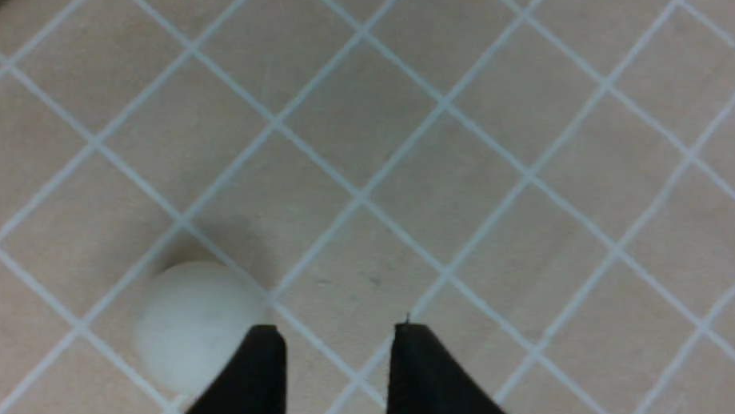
From this vantage point, how far off is the surface at (92,217) (inches)? A rough figure will do.
Answer:
9 inches
quick q: the ball at (191,321) farther from cam than the surface at (74,30)? Yes or no?
Answer:
no
Give the depth of the surface at (131,70) relative to the camera. (Unit: inches) A rough figure will do.
Answer:
10 inches
I want to know how far the surface at (182,173) is from the camera. (Unit: inches) A rough figure will do.
Answer:
10 inches
